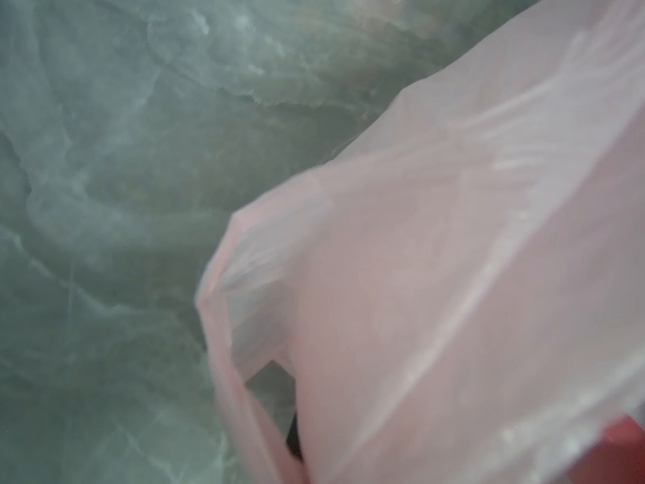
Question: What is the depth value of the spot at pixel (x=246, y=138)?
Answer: 18.7 centimetres

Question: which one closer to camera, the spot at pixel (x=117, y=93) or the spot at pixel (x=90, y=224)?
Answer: The spot at pixel (x=90, y=224)

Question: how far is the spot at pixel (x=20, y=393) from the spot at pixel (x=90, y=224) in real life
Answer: 8.8 centimetres

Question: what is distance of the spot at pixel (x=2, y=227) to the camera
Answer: 15.7 centimetres

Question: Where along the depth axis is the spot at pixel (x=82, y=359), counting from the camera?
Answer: 14.4 centimetres

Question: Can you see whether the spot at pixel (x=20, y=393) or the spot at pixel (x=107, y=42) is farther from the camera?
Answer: The spot at pixel (x=107, y=42)

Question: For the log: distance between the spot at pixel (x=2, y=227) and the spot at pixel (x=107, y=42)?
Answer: 13.7 centimetres

